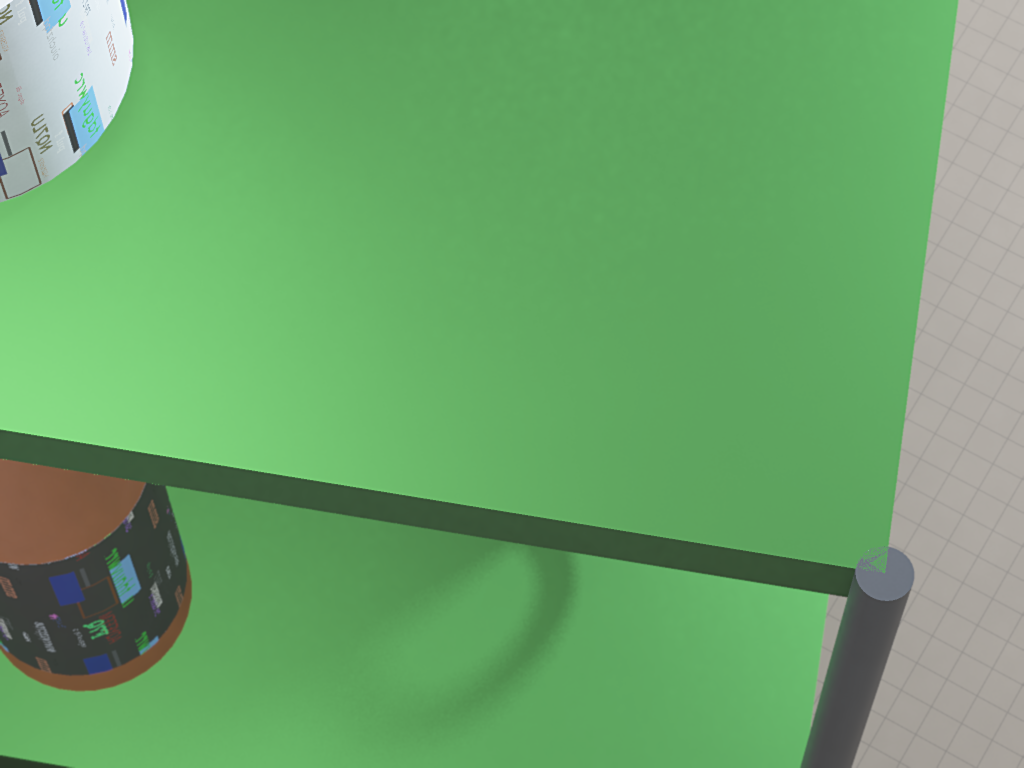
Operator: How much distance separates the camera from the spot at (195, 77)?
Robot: 67.2 centimeters from the camera.
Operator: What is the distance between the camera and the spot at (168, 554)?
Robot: About 84.1 centimeters.
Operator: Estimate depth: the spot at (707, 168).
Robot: Approximately 66.0 centimeters.
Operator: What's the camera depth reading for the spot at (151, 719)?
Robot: Maybe 87.2 centimeters.
